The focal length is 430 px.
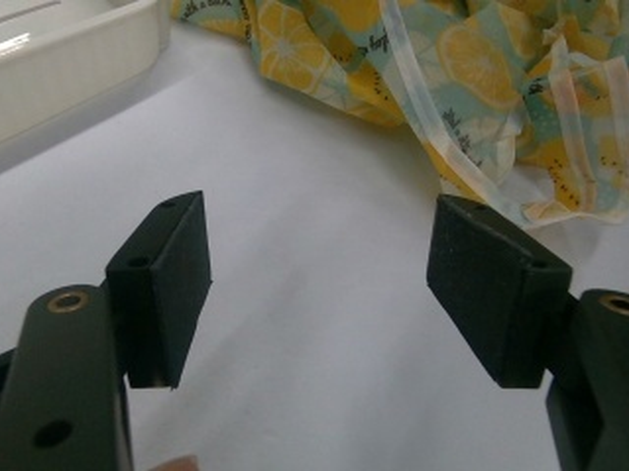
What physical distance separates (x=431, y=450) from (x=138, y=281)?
0.124 metres

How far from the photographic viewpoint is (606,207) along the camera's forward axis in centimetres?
19.3

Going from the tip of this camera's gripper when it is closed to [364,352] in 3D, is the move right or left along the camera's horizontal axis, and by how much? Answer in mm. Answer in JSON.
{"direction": "right", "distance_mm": 20}

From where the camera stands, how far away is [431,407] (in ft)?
0.516

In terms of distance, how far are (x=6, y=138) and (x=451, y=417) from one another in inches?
8.08

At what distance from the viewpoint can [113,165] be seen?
0.178 metres

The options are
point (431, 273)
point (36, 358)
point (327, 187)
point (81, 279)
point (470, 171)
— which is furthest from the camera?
point (327, 187)

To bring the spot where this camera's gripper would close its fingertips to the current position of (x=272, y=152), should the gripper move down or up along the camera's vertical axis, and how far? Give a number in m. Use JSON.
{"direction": "up", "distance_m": 0.035}

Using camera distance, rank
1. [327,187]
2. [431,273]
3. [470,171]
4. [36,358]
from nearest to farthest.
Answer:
[36,358] < [431,273] < [470,171] < [327,187]

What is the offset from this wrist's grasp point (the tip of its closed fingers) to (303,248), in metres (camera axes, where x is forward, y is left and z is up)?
(0.072, 0.003, -0.010)

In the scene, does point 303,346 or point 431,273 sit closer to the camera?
point 431,273

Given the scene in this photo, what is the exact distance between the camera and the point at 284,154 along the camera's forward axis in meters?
0.204

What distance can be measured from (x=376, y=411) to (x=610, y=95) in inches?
6.43

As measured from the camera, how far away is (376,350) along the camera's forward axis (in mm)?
164

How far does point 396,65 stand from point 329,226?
7.1 centimetres

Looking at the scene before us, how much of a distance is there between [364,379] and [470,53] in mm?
168

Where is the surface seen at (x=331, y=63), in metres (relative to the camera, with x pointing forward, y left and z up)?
(0.194, -0.007, 0.078)

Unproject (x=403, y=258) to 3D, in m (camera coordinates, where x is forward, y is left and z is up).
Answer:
(0.189, -0.039, -0.010)

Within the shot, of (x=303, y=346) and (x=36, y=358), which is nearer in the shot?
(x=36, y=358)

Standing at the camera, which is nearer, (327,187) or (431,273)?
(431,273)

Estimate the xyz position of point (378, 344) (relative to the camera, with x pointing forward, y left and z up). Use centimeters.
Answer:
(16.5, -2.4, -4.2)

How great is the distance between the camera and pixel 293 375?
15.1 cm

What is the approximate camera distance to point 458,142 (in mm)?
193

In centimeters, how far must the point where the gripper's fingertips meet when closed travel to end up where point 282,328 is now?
6.6

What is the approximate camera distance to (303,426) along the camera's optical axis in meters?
0.143

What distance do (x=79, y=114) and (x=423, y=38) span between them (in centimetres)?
16.7

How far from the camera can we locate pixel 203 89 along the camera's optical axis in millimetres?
213
